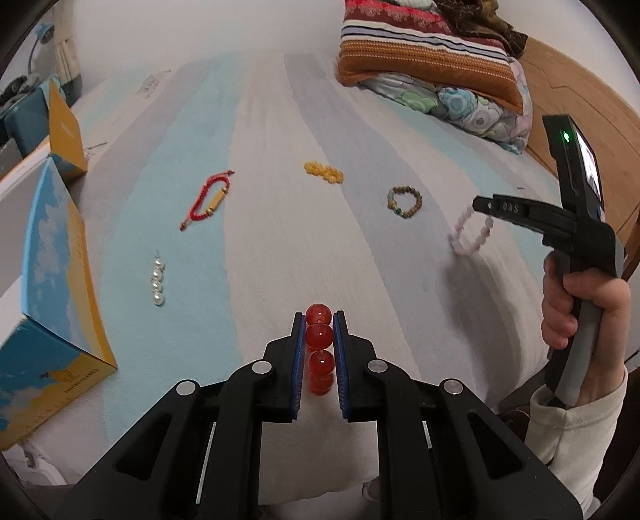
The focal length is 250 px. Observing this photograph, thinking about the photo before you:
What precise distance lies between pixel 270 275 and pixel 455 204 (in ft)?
1.022

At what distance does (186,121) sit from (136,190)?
25.4 centimetres

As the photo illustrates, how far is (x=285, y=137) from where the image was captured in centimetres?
39.0

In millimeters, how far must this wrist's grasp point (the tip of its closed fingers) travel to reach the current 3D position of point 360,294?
109

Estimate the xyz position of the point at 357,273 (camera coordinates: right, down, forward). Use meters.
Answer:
(0.039, 0.010, 0.244)

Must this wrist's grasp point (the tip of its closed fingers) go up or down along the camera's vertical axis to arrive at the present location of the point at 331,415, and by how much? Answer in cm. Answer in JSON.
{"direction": "down", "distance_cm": 8.5}

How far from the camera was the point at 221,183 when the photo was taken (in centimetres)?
28.6

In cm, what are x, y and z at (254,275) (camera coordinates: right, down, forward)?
(-5.9, 1.2, 22.4)

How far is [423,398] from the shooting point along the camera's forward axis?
6.4 centimetres

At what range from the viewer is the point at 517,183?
46.7 cm

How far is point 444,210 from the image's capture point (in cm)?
33.1

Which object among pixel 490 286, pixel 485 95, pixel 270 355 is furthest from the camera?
pixel 485 95

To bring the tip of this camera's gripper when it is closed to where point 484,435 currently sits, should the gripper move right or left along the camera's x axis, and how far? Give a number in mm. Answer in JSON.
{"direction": "right", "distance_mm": 46}

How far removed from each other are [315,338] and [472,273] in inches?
9.97

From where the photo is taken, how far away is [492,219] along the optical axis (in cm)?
21.8

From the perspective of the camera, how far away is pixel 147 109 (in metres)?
0.466

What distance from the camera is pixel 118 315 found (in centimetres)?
17.6

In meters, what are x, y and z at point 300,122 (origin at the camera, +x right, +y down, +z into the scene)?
(-0.037, -0.286, 0.443)

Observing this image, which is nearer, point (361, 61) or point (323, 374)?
point (323, 374)

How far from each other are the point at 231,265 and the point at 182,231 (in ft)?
0.247

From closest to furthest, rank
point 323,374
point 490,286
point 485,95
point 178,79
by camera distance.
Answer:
point 323,374 → point 490,286 → point 485,95 → point 178,79

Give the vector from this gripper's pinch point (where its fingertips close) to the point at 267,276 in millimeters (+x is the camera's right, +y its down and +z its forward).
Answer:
(-47, -22, 96)

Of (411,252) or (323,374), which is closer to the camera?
(323,374)

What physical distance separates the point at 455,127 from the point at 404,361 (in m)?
0.826

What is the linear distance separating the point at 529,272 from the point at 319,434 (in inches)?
15.18

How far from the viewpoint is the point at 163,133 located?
1.243 ft
